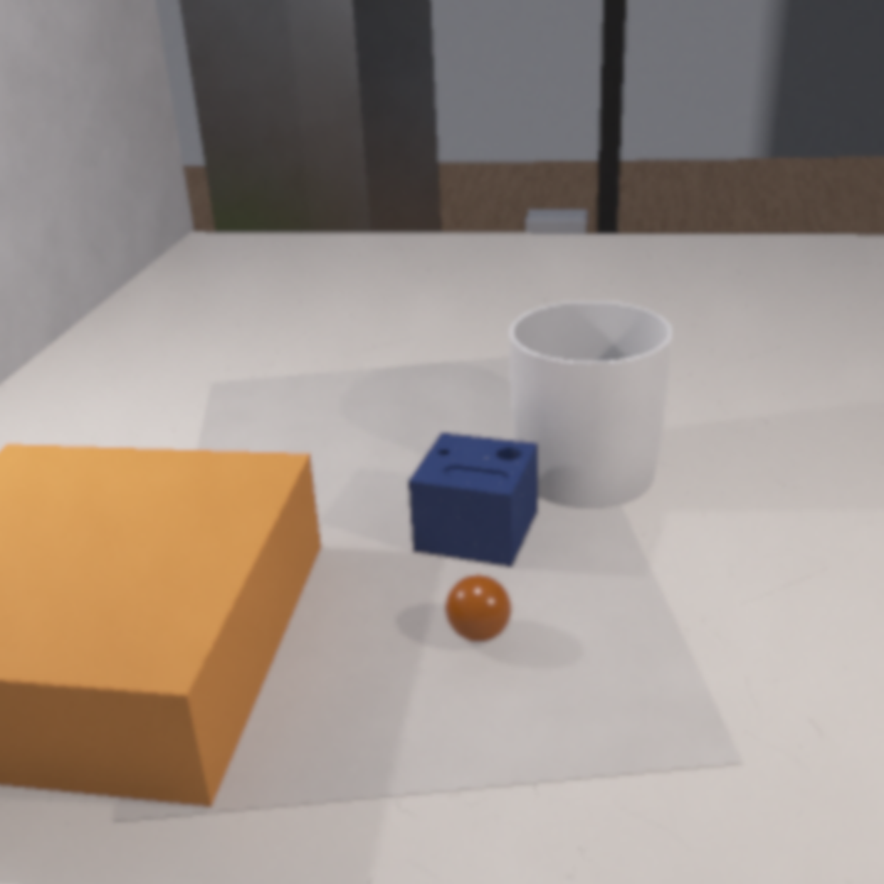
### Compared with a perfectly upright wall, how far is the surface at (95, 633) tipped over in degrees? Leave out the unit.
90

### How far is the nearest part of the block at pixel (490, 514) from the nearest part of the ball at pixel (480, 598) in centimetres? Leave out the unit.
5.5

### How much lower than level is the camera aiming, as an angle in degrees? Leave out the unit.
29

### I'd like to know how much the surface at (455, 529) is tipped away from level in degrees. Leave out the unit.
90

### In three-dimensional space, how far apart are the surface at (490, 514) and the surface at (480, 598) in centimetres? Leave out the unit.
8.9

